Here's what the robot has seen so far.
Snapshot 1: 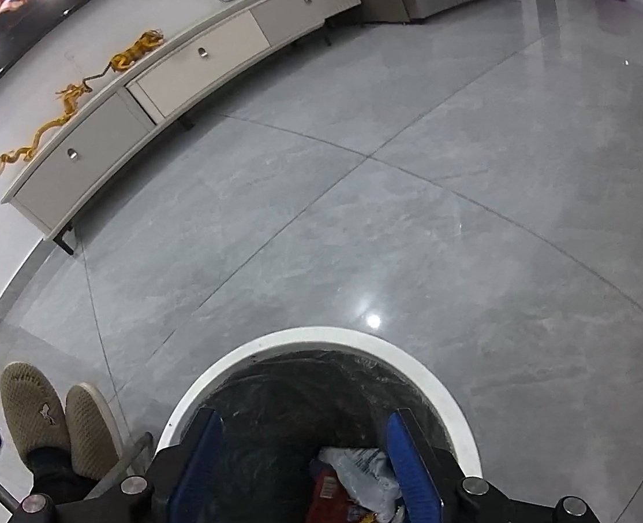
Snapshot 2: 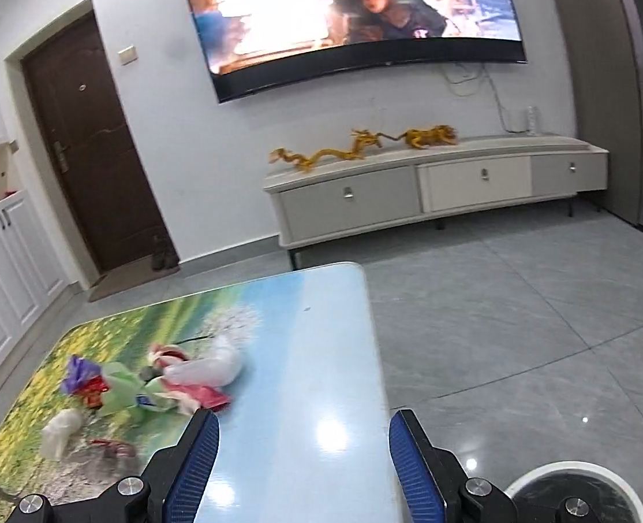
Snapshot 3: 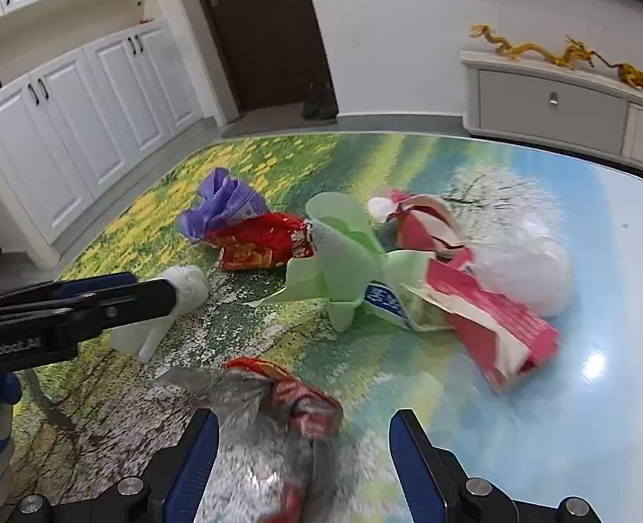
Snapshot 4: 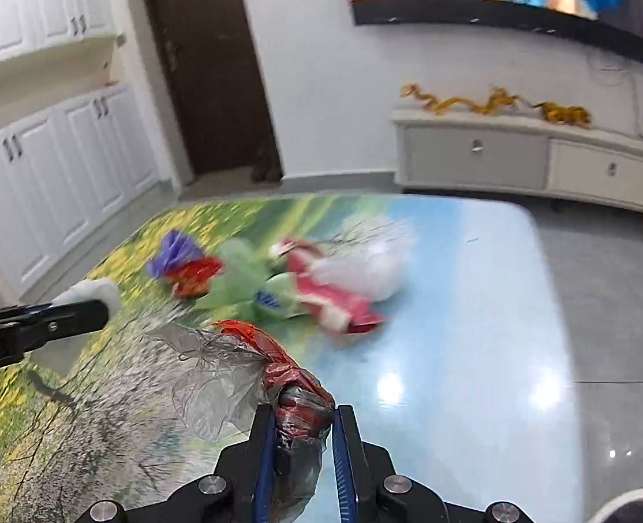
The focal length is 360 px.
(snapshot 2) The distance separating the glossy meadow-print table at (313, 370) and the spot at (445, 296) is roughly 96.4 cm.
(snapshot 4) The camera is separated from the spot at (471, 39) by 124.0 cm.
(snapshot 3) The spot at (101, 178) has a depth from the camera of 165.4 cm.
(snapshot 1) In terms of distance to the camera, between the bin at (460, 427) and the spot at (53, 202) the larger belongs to the spot at (53, 202).
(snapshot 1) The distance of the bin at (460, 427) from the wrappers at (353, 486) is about 19.6 cm.
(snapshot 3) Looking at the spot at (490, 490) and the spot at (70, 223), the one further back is the spot at (70, 223).
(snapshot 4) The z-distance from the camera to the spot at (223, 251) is 25.6 cm.
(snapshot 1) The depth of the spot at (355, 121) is 94.8 cm.
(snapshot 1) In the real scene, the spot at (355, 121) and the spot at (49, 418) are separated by 100.1 cm, point to point.
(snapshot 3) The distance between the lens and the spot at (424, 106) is 147.2 cm.
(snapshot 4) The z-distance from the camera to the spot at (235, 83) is 219.6 cm.
